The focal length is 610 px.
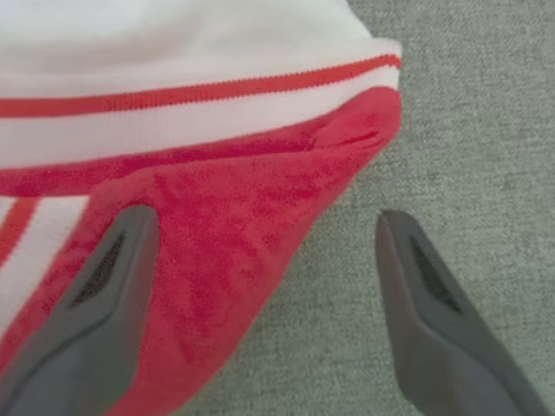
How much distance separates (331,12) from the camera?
0.414 ft

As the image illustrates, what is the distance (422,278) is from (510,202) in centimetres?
5.7

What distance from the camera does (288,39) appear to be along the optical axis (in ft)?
0.388

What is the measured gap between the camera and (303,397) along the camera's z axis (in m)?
0.130

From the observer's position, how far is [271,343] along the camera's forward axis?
0.429 ft

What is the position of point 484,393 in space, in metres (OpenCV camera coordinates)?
(0.024, 0.022, 0.077)

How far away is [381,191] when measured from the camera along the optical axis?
0.448 feet

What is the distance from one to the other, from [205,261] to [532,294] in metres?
0.074

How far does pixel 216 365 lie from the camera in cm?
12.8

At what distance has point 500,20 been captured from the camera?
0.478 feet

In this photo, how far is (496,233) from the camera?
0.458 feet

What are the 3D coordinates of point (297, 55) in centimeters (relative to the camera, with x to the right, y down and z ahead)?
(0.4, -3.0, 11.9)

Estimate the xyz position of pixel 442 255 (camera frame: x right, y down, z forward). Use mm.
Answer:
(36, 10, 138)

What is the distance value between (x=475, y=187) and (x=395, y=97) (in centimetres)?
2.9

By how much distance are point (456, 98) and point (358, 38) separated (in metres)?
0.030

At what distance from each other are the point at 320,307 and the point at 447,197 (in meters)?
0.038

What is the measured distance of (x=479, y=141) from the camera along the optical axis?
0.141 metres

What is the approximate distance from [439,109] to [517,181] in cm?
2.4
